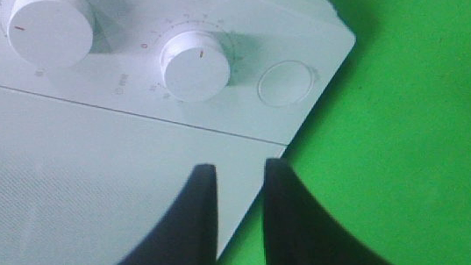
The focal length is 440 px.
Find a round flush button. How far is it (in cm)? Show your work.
Position in the image: (286, 82)
Edges: (259, 92), (311, 74)
Size in pixels = √((311 - 259)² + (92 - 74)²) = 55 px
Physical size ≈ 3.4 cm
Depth = focal length × physical size / size in pixels = 440 × 3.4 / 55 = 27.2 cm
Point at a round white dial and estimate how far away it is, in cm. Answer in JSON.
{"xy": [50, 32], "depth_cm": 20.6}
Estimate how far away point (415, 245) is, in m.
0.215
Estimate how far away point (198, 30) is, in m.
0.236
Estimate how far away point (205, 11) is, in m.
0.231
